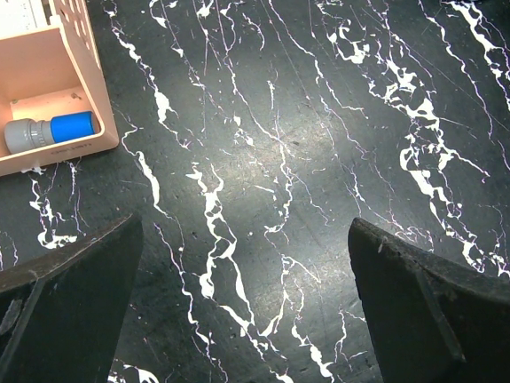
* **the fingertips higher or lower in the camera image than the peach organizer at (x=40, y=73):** Lower.
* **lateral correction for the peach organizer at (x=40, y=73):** 16.0cm to the left.
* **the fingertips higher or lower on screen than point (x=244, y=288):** Higher.
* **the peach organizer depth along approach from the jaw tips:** 15.2cm.
